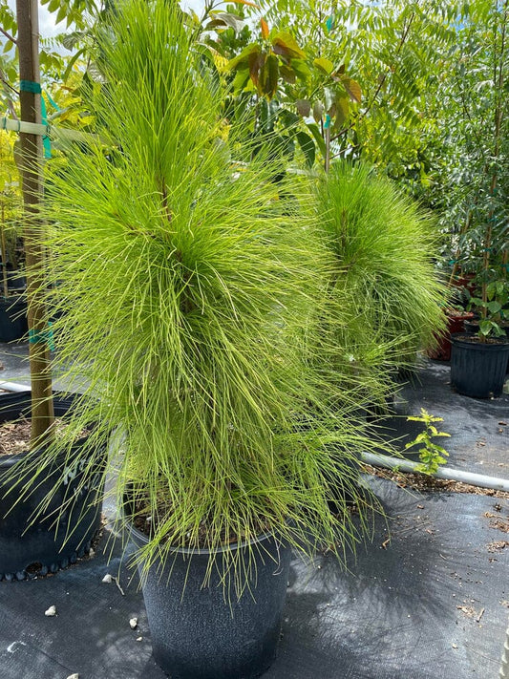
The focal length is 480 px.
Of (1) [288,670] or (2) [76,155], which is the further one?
(1) [288,670]

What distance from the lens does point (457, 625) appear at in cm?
125

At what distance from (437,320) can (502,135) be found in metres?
1.42

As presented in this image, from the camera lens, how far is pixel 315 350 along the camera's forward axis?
4.65 feet

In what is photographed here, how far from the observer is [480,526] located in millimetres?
1673

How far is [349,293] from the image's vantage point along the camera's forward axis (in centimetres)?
168

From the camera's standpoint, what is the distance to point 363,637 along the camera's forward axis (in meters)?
1.21

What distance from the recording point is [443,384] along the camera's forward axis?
327 cm

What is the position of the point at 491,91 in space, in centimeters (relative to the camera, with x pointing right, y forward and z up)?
(136, 275, 143)

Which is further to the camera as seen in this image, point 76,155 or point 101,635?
point 101,635

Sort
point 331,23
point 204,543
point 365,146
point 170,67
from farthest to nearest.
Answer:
1. point 365,146
2. point 331,23
3. point 204,543
4. point 170,67

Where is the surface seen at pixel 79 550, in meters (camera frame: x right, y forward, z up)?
(-0.54, 1.47, -0.65)

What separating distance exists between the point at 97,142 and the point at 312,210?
0.93 meters

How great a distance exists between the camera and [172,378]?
842mm

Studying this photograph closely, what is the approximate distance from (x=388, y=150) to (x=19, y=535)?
2.39 meters

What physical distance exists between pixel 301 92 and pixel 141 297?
145cm

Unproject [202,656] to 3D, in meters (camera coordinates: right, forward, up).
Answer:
(-0.11, 1.03, -0.69)

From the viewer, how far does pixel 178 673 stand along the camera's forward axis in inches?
42.2

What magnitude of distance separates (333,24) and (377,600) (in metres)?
2.49

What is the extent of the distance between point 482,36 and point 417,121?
2.04ft

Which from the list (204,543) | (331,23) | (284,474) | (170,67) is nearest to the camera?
(170,67)

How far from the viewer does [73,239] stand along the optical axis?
982 mm

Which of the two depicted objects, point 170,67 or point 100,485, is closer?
point 170,67
